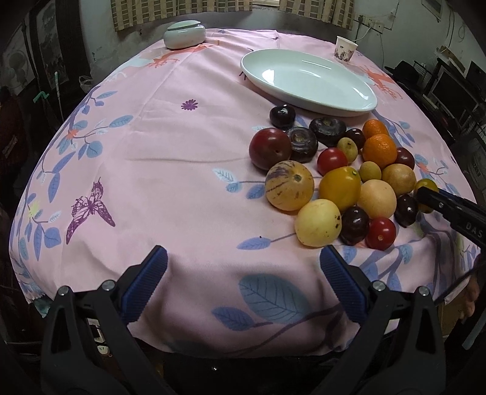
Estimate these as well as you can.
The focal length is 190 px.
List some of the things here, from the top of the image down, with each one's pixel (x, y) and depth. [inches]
- white oval plate: [313, 83], 11.4 in
- pale yellow round fruit: [346, 145], 7.1 in
- red tomato: [268, 147], 6.2 in
- red tomato: [330, 159], 6.5 in
- pale yellow round fruit: [368, 170], 6.6 in
- yellow oval fruit: [289, 185], 5.4 in
- yellow oval fruit: [341, 186], 5.4 in
- pale yellow round fruit: [377, 198], 5.5 in
- pale yellow round fruit: [318, 224], 4.7 in
- red tomato: [381, 235], 4.8 in

